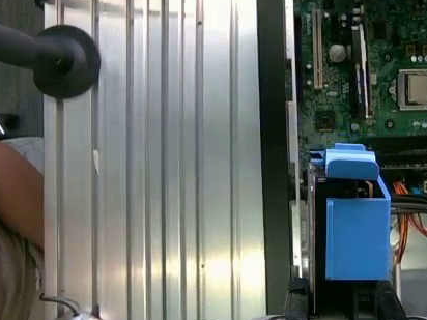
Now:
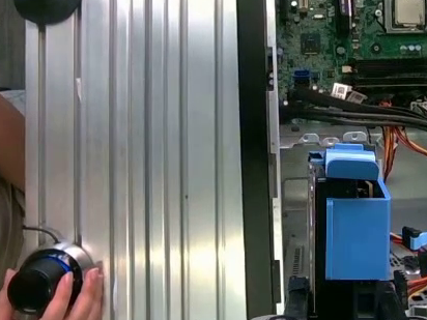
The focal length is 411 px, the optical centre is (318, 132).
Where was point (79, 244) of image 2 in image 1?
[97, 315]
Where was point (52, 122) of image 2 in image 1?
[70, 195]
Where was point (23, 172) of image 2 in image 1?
[37, 226]
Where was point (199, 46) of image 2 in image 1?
[214, 118]
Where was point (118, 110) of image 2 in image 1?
[135, 183]
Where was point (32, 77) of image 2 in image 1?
[50, 151]
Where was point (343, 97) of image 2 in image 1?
hidden
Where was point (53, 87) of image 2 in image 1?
[71, 160]
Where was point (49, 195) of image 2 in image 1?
[67, 266]
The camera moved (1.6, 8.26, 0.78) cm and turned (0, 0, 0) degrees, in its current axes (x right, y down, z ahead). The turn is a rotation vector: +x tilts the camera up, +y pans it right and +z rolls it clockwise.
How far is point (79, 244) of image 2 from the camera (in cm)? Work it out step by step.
In image 1: (97, 315)
Lens distortion: small
Corrected for the turn = (97, 315) rotated by (0, 0, 0) degrees = (97, 315)
Shift in y = 315 - 244 = 71 px
Pixels from centre = 315 - 132 = 183 px
Depth = (focal length · move down - pixels from centre · move ahead) / shift = (411 · 8.26 - 183 · 0.78) / 71 = (3394.86 - 142.74) / 71 = 3252.12 / 71 = 45.8 cm
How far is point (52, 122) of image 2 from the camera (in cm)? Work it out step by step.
In image 1: (70, 195)
Lens distortion: small
Corrected for the turn = (70, 195) rotated by (0, 0, 0) degrees = (70, 195)
Shift in y = 195 - 122 = 73 px
Pixels from centre = 195 - 132 = 63 px
Depth = (focal length · move down - pixels from centre · move ahead) / shift = (411 · 8.26 - 63 · 0.78) / 73 = (3394.86 - 49.14) / 73 = 3345.72 / 73 = 45.8 cm
